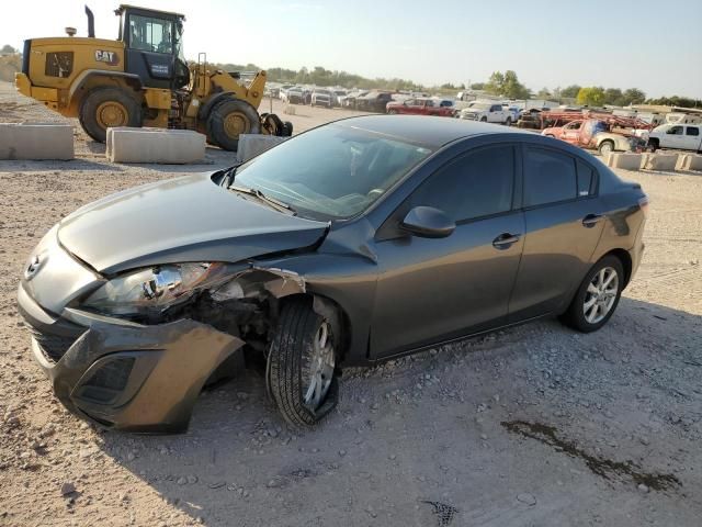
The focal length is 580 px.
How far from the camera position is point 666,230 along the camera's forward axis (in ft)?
31.6

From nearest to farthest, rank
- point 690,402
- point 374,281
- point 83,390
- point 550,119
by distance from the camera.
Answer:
1. point 83,390
2. point 374,281
3. point 690,402
4. point 550,119

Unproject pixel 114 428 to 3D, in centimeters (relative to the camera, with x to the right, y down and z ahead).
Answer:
(-110, 77, 271)

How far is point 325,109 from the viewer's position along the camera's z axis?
163ft

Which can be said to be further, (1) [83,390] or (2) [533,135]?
(2) [533,135]

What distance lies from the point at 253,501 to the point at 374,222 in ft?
5.12

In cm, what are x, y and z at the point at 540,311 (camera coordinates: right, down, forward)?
(142, 36, 436)

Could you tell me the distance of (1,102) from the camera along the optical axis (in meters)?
26.9

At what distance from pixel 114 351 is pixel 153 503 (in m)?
0.69

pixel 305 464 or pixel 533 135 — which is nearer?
pixel 305 464

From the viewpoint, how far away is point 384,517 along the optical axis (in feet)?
8.64

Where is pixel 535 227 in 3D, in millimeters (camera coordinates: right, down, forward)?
(1285, -248, 4051)

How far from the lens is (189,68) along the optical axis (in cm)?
1504

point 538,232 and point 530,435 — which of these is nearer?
point 530,435

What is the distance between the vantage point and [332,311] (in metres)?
3.21

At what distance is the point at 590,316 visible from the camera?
4.86 metres

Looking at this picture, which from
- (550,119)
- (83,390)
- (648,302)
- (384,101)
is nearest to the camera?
(83,390)

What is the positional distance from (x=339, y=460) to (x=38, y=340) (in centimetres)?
160

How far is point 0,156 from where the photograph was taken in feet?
34.3

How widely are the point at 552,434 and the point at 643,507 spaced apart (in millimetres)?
642

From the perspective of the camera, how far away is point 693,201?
1340cm

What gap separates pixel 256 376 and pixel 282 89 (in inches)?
2568

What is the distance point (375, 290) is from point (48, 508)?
6.06 feet
